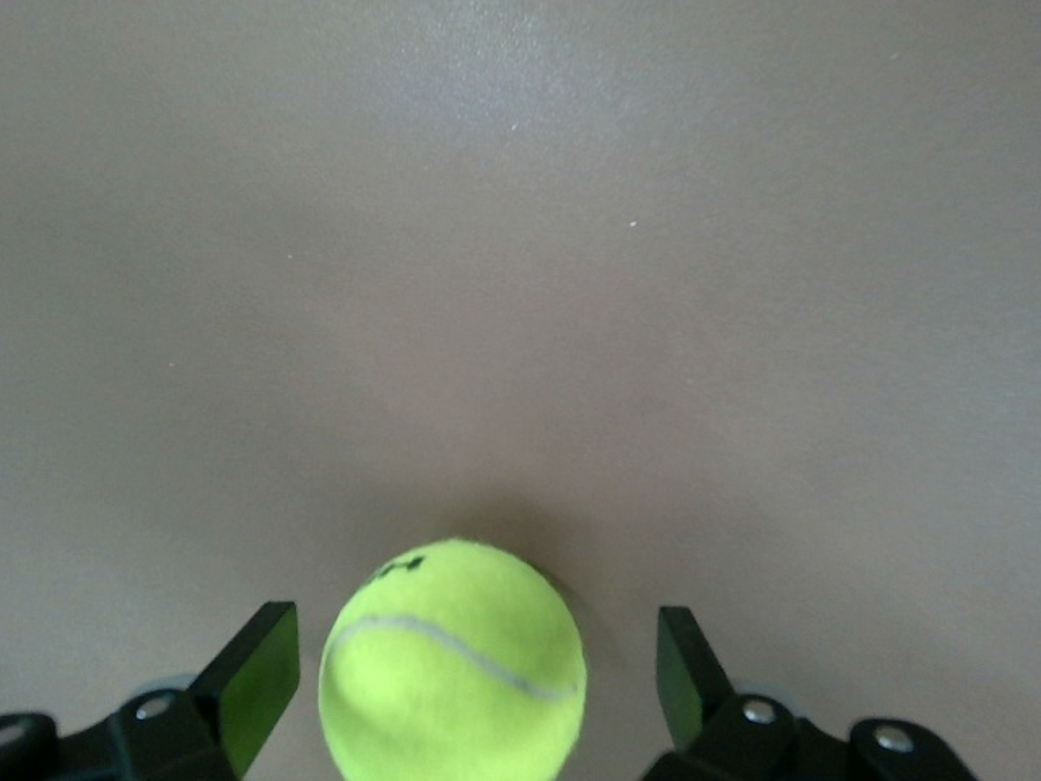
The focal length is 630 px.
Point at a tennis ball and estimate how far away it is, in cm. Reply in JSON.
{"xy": [452, 671], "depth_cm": 13.4}
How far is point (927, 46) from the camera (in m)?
0.160
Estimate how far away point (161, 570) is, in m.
0.201
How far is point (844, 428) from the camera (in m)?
0.173
